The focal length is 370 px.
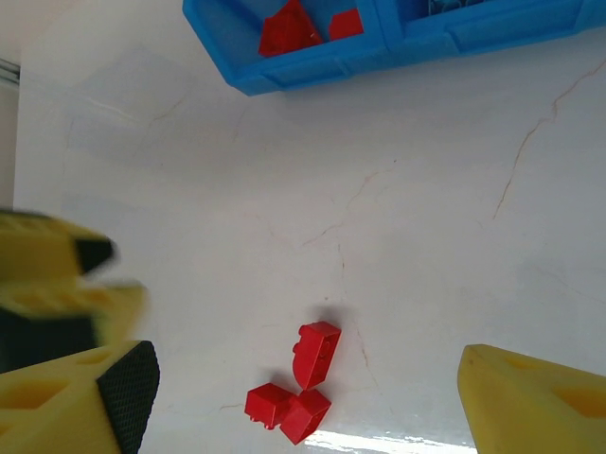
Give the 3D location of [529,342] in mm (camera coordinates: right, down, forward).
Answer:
(150, 76, 242)

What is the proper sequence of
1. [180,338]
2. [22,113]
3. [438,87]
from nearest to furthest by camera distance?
[438,87], [180,338], [22,113]

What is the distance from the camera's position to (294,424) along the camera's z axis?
0.293 m

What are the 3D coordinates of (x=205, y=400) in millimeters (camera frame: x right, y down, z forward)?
(-99, 181, 386)

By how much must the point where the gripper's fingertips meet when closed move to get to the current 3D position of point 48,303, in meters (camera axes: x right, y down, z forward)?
(-0.097, -0.005, 0.046)

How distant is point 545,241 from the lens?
9.60 inches

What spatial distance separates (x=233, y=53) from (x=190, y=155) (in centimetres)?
14.8

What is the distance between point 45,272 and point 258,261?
0.198 m

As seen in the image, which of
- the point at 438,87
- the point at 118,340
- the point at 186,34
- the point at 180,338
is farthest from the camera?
the point at 186,34

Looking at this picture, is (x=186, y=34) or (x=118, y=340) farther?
(x=186, y=34)

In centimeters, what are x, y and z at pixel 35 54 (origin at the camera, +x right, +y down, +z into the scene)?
(-51.0, -33.2, 70.7)

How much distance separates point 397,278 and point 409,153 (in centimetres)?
10.1

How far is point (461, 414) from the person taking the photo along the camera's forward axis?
0.851 ft

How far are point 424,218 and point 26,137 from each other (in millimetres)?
751

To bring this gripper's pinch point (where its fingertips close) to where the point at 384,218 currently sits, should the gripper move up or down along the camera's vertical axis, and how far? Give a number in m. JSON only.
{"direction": "up", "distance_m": 0.041}

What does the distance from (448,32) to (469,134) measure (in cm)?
7.4

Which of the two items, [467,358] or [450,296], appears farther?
[450,296]

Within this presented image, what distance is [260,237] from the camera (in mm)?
369

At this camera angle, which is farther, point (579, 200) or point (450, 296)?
point (450, 296)

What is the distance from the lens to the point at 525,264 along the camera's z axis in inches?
9.77

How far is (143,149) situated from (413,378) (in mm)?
420

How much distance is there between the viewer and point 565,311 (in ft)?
0.768

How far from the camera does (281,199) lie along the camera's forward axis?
1.184 ft

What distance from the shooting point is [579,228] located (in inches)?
9.24

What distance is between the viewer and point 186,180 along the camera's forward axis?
43.7cm

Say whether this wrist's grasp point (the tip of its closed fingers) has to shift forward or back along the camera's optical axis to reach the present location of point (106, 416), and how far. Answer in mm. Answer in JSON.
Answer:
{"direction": "back", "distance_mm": 21}

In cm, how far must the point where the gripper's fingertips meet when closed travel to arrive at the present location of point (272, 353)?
26.9
